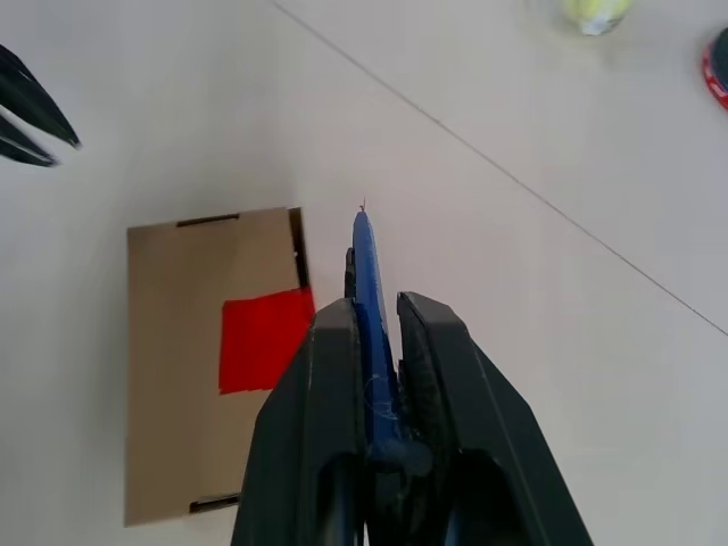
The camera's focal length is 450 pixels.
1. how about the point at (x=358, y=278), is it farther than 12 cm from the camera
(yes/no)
no
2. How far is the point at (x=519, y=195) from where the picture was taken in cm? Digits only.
32.7
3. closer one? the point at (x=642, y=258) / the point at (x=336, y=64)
point at (x=642, y=258)
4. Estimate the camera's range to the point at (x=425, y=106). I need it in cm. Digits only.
36.1
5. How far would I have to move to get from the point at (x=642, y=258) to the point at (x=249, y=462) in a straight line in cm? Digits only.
33.3
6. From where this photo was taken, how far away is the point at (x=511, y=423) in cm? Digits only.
6.1
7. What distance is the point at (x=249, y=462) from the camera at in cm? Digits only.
5.8
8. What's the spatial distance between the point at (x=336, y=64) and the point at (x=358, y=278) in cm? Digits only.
33.1
